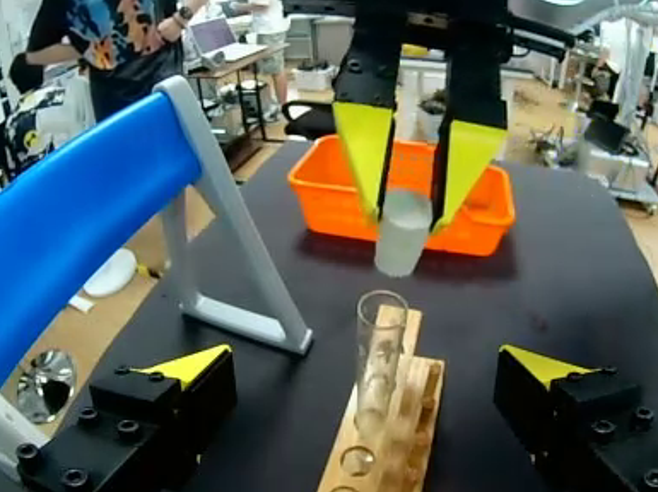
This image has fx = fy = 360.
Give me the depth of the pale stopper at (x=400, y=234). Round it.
approximately 12 centimetres
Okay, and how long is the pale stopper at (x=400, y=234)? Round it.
approximately 3 centimetres
